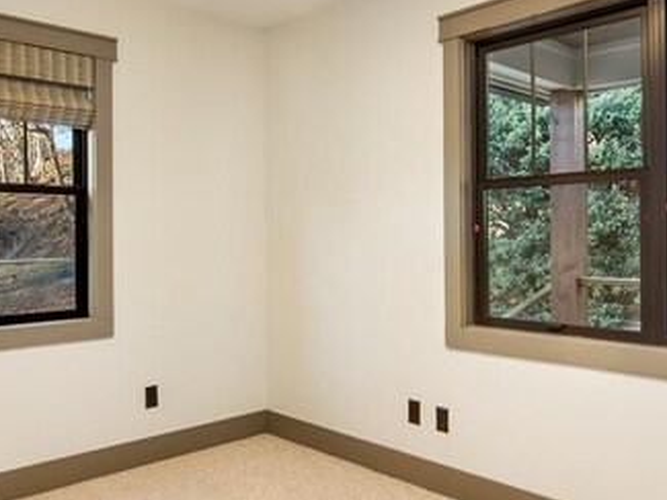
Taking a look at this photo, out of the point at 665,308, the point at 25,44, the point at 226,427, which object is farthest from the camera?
the point at 226,427

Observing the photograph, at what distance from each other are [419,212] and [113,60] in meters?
1.80

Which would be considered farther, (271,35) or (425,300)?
(271,35)

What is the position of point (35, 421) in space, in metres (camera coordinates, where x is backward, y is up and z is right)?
(-3.28, -0.85, -1.47)

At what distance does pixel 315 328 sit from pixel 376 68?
1.52 meters

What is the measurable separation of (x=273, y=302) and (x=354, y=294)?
726mm

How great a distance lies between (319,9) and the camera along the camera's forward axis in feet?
12.5

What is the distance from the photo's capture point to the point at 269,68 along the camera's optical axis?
4201 mm

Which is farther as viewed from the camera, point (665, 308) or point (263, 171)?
point (263, 171)

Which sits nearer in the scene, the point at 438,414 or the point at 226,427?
the point at 438,414

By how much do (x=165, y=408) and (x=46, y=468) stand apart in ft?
2.24

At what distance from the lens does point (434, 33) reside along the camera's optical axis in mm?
3216

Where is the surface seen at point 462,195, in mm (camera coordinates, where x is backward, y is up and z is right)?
(-3129, 259, 617)

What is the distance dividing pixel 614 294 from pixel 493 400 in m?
0.72

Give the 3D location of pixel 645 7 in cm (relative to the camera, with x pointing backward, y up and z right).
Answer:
(-257, 95, 123)

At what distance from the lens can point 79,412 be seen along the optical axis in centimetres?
342

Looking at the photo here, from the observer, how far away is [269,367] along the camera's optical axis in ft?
13.8

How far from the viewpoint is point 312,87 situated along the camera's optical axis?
3885 mm

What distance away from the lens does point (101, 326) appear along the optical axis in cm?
349

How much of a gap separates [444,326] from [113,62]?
87.1 inches

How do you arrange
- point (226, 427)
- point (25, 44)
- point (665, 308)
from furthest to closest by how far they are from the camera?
point (226, 427) > point (25, 44) > point (665, 308)

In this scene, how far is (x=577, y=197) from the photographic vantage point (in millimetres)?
2851

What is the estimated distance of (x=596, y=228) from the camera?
110 inches
